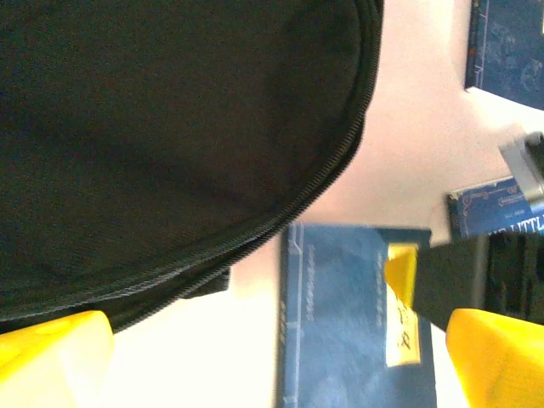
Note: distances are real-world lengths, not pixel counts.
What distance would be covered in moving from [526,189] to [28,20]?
0.287 metres

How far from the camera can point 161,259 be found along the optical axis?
0.163 metres

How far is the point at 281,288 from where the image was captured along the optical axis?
230 mm

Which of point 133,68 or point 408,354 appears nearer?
point 133,68

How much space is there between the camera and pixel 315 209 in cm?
24.1

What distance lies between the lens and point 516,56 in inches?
12.52

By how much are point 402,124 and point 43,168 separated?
25.3cm

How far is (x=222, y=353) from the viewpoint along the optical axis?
21.3cm

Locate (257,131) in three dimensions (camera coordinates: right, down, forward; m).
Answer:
(-0.010, -0.045, 0.212)

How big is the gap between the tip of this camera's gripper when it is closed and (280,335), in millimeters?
147

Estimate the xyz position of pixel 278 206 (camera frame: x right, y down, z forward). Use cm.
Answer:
(0.3, 0.3, 17.3)

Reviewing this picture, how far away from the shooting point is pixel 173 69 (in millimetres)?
198

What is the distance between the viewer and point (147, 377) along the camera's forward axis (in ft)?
0.641

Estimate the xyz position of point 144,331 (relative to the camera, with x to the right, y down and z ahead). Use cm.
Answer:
(-7.6, 7.6, 19.5)

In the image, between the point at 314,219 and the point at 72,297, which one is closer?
the point at 72,297

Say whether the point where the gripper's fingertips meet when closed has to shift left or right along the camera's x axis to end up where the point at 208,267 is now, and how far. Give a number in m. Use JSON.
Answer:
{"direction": "left", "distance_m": 0.036}

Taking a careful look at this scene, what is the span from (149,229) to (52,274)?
5.2cm

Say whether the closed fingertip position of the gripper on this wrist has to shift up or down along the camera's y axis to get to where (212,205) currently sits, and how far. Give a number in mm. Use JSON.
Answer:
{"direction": "up", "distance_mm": 33}

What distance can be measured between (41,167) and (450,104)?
12.36 inches

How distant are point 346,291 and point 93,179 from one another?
0.184 metres

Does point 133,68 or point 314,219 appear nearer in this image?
point 133,68

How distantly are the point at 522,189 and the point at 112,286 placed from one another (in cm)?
22.6

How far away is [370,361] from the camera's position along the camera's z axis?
25.8cm

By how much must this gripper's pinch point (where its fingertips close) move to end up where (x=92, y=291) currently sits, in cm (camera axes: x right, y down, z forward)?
(-8.3, 0.6, 5.6)

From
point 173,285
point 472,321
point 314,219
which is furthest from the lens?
point 314,219

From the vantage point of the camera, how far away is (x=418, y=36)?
11.17 inches

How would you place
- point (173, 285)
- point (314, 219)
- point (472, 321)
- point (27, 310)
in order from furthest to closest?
point (314, 219) > point (173, 285) > point (27, 310) > point (472, 321)
